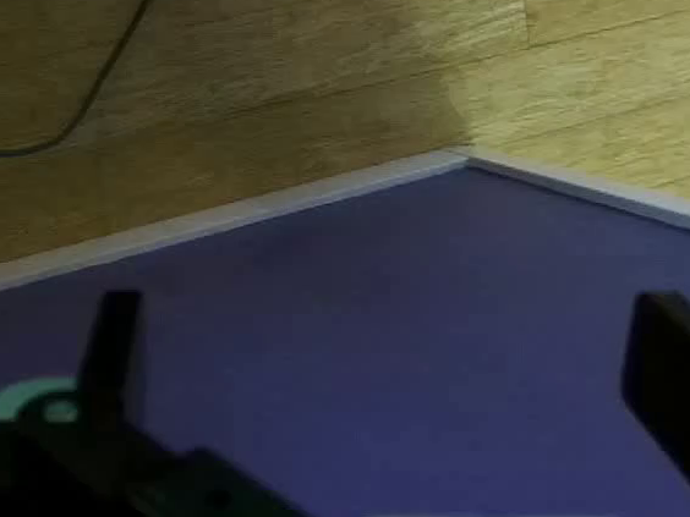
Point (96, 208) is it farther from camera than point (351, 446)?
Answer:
yes
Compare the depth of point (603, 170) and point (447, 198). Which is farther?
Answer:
point (603, 170)
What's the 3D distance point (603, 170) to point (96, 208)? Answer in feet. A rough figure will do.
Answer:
3 ft
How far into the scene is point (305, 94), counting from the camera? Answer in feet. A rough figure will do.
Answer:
4 ft
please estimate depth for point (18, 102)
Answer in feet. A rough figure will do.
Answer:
4 ft
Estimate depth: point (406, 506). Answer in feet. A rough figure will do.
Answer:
2 ft
